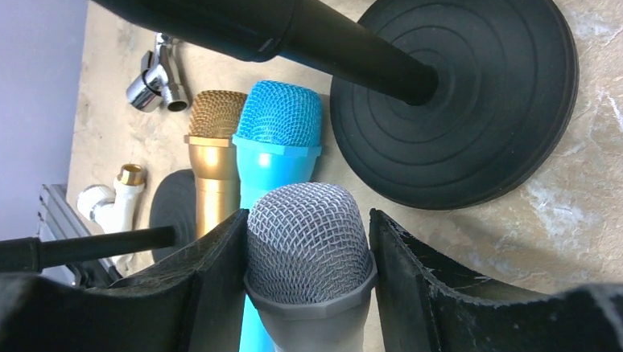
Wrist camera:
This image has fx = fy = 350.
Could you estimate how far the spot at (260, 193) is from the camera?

about 0.190 m

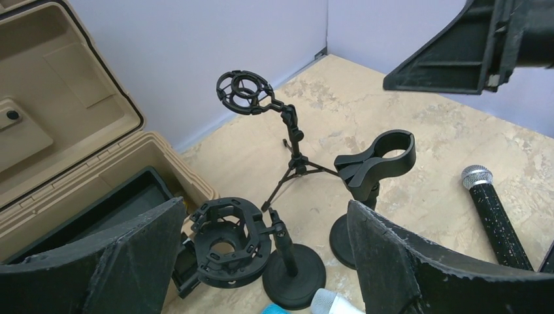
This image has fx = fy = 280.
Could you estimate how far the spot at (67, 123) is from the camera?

about 0.464 m

